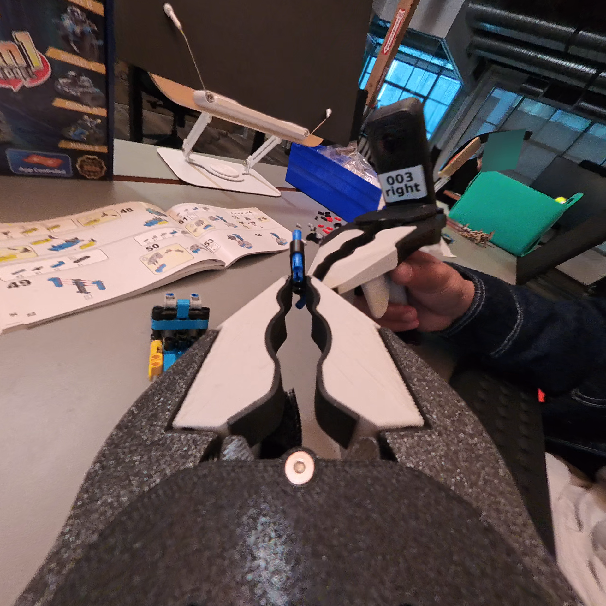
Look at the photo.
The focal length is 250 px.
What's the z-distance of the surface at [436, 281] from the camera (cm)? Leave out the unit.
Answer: 23.4
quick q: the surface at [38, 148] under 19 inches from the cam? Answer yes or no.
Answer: yes
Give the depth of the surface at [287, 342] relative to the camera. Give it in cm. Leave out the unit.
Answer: 25.7
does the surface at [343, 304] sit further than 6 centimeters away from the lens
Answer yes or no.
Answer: yes
